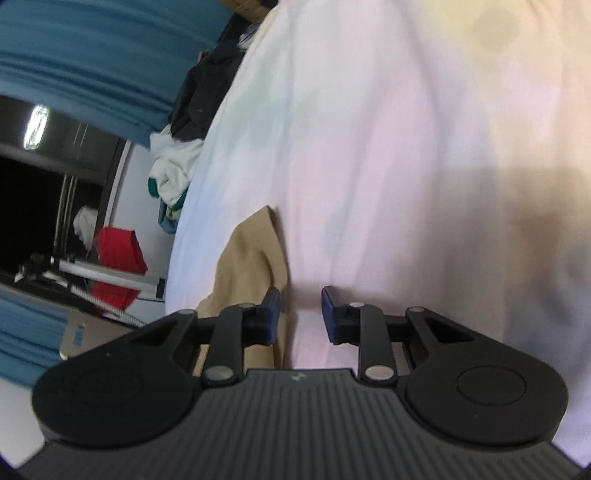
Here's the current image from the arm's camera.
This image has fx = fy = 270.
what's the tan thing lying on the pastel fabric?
It's a piece of tan cloth.
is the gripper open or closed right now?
Open, with a small gap
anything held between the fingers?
No, there's nothing held between the fingers.
What is the distance between point (x=431, y=144) and the bed sheet @ (x=388, y=148), measured point to point? (in centimetres)
2.3cm.
